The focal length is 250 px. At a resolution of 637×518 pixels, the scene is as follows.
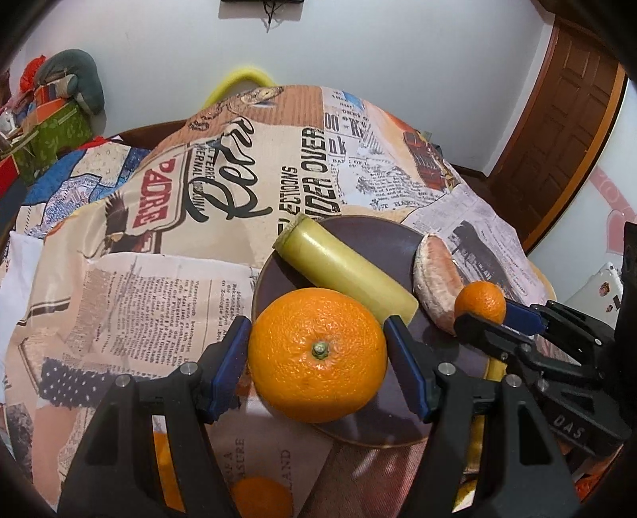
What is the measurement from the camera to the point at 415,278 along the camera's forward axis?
0.651 ft

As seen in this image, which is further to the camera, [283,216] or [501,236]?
[501,236]

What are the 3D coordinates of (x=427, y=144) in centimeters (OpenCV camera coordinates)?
(26.8, -27.9, 51.7)

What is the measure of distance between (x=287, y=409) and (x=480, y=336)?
107mm

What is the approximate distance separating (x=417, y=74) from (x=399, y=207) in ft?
4.75

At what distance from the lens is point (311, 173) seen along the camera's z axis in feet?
1.11

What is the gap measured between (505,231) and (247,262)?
15.37 inches

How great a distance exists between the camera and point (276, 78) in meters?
1.04

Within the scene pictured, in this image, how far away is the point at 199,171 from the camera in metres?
0.28

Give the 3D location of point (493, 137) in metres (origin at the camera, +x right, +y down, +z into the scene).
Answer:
(1.537, -1.056, 1.568)

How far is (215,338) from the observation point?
142 mm

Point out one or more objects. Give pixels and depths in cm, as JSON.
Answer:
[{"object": "peeled pomelo wedge", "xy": [436, 287], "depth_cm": 18.1}, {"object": "mandarin", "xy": [480, 301], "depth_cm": 12.0}, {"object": "newspaper-print cloth", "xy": [199, 223], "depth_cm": 20.4}, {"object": "dark purple plate", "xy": [374, 235], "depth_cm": 22.1}]

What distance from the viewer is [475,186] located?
179.3 cm

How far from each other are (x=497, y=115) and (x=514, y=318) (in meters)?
2.22

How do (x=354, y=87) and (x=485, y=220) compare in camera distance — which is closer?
(x=485, y=220)

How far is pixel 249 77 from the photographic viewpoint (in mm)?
978

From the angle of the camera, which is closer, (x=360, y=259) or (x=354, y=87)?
(x=360, y=259)

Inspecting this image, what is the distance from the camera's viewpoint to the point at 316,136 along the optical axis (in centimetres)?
39.5
